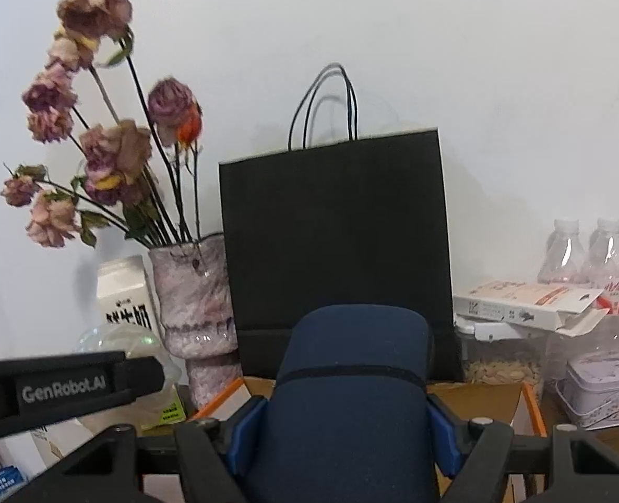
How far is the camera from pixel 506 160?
44.1 centimetres

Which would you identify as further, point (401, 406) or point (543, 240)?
point (543, 240)

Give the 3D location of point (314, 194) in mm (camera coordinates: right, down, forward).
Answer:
(5, -60, 412)

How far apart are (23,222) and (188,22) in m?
0.61

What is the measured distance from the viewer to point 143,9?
1.878 feet

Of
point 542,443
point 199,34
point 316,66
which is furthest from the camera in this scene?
point 199,34

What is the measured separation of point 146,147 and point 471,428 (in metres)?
0.42

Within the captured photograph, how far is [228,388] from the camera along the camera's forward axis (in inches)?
16.67

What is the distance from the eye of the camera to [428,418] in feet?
0.37

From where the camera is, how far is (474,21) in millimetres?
421

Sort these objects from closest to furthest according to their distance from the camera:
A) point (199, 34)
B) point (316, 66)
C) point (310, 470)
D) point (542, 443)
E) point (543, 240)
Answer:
point (542, 443), point (310, 470), point (543, 240), point (316, 66), point (199, 34)

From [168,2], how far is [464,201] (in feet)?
1.97

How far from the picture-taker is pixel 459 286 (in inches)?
18.99

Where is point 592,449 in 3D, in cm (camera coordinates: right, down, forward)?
(6.3, 4.2, 6.1)

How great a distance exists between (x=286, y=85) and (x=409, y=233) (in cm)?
29.3

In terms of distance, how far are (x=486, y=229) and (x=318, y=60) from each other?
32.2 cm

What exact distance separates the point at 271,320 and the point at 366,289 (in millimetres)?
119

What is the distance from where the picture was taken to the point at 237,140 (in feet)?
1.81

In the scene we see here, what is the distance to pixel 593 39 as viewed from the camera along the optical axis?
14.42 inches

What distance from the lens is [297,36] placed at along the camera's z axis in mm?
501

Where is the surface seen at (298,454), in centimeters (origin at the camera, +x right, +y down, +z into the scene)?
(-0.4, 5.7, 10.0)

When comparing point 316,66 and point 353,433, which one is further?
point 316,66
